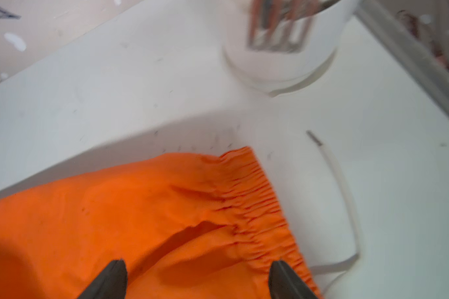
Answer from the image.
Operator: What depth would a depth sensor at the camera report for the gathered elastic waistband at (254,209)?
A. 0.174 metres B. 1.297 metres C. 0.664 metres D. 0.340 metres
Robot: A. 0.174 metres
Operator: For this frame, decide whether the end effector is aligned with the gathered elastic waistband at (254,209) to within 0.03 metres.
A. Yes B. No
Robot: B. No
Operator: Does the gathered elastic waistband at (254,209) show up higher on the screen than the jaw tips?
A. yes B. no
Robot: A. yes
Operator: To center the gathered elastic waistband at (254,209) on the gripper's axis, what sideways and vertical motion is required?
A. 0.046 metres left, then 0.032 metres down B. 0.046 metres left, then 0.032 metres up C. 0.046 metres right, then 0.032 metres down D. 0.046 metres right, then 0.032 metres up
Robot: C. 0.046 metres right, then 0.032 metres down
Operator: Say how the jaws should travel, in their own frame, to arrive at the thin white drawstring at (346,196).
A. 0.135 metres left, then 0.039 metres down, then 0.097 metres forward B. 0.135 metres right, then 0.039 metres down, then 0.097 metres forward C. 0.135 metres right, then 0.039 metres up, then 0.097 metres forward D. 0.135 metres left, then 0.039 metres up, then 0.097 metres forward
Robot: B. 0.135 metres right, then 0.039 metres down, then 0.097 metres forward
